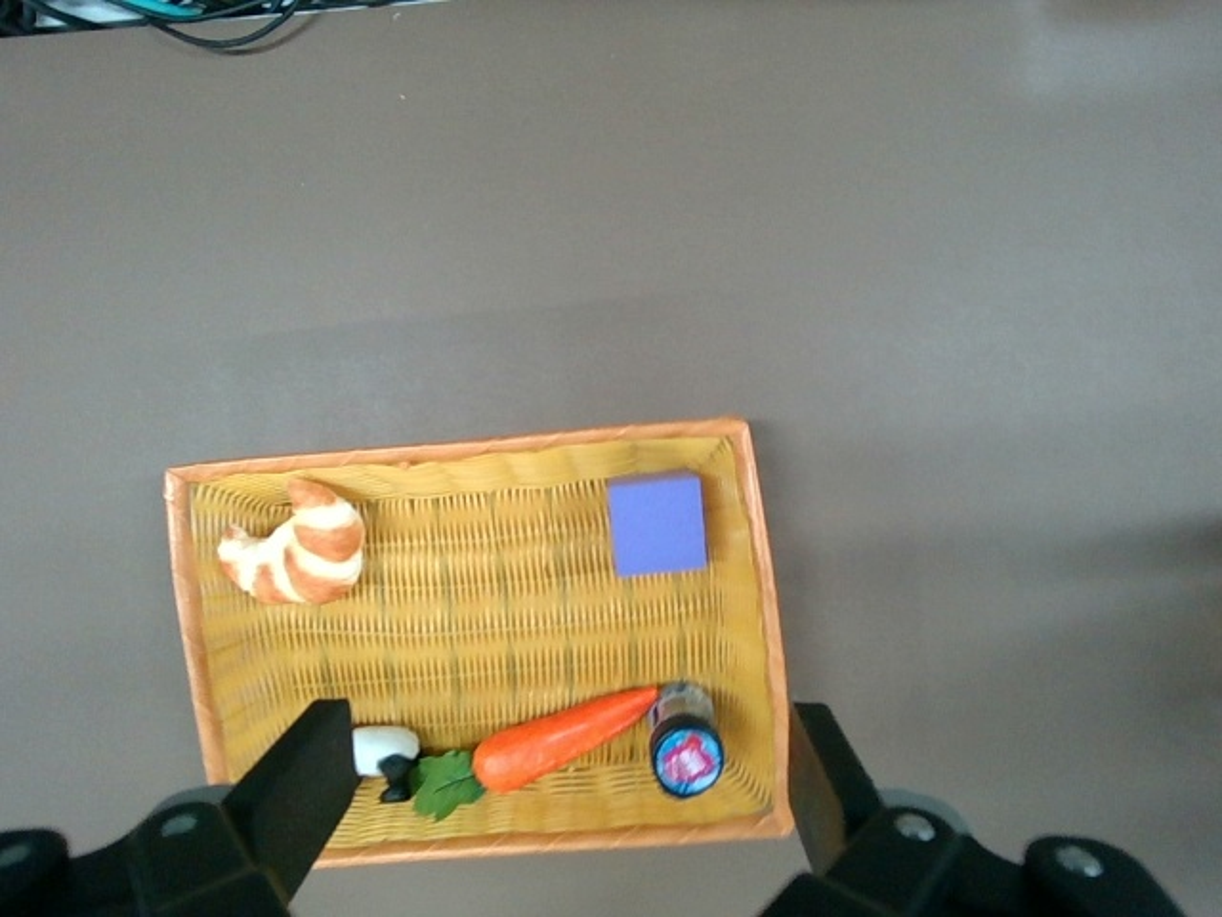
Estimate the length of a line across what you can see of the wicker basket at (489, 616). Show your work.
Real size ≈ 39.8 cm
Edges: (189, 675), (777, 624)
Apparent size = sqrt((777 - 189)^2 + (675 - 624)^2) = 590 px
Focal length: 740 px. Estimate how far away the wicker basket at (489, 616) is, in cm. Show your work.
Depth = focal length * real size / apparent size = 740 * 39.8 / 590 = 49.9 cm
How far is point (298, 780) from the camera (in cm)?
12.4
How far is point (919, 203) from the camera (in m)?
0.542
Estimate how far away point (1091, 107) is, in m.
0.538
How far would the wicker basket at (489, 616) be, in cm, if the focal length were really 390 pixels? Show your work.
Depth = focal length * real size / apparent size = 390 * 39.8 / 590 = 26.3 cm
